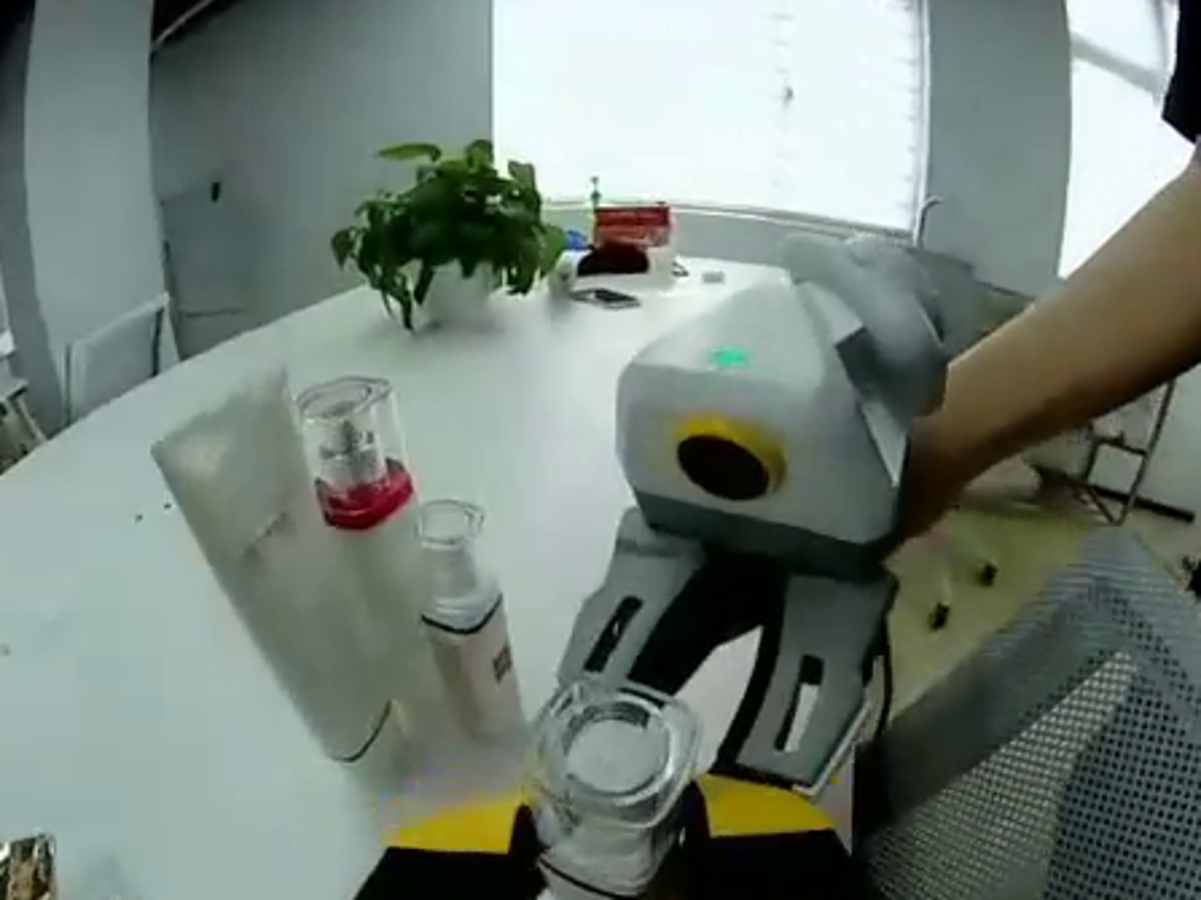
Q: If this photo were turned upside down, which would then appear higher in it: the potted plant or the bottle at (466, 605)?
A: The bottle
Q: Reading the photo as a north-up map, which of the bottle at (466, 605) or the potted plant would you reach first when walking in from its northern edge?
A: The potted plant
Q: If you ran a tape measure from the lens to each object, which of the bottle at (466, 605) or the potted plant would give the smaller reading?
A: The bottle
